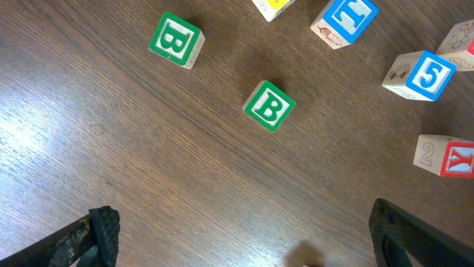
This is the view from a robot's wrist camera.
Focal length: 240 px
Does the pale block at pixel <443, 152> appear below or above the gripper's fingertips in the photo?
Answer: The pale block at pixel <443, 152> appears above the gripper's fingertips in the photo.
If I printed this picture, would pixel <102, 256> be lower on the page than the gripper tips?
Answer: Yes.
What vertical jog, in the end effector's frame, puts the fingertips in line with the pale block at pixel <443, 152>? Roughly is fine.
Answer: Go 3 centimetres down.
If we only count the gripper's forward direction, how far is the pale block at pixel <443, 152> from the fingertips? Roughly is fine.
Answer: 10 centimetres forward.
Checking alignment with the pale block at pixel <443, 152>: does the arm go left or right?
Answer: Easy: right.
